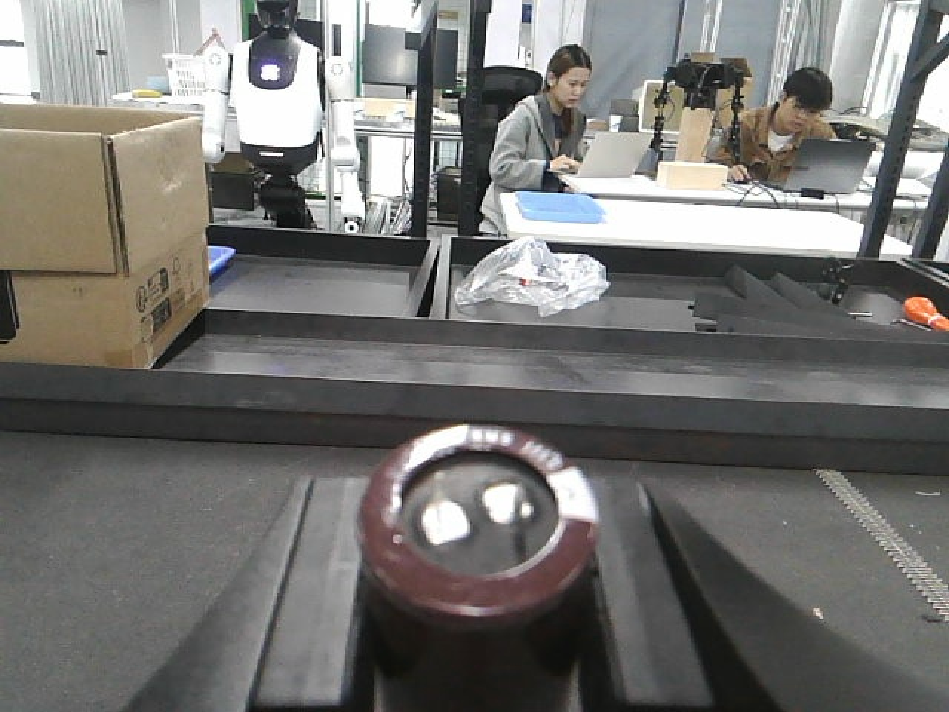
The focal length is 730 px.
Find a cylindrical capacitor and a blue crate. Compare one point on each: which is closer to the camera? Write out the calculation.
Cylindrical capacitor: at (479, 518), depth: about 8.3 cm
Blue crate: at (539, 206), depth: about 210.2 cm
Depths: 8.3 < 210.2
Closer to the camera: cylindrical capacitor
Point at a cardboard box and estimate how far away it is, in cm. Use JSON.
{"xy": [104, 208], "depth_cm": 69.2}
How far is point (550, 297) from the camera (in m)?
1.433
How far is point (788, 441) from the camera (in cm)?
74.9
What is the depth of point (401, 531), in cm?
8.1
